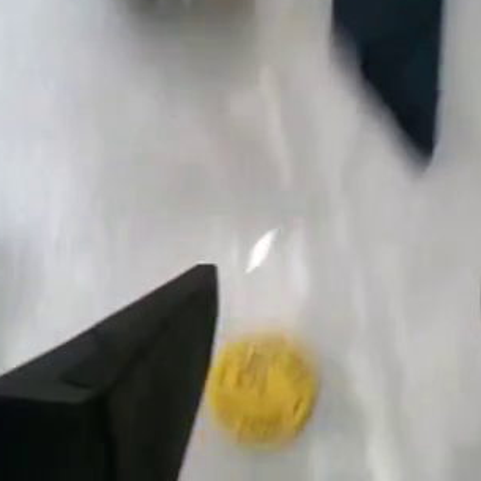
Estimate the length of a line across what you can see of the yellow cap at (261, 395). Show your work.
Real size: about 4.6 cm
Endpoints: (261, 333), (261, 443)
Size in the image = 443 - 333 = 110 px
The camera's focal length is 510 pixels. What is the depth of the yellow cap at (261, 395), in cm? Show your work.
Depth = focal length * real size / size in the image = 510 * 4.6 / 110 = 21.3 cm
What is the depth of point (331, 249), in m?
0.362
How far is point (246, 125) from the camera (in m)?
0.392
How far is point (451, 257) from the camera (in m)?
0.366
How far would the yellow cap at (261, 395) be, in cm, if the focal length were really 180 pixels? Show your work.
Depth = focal length * real size / size in the image = 180 * 4.6 / 110 = 7.5 cm
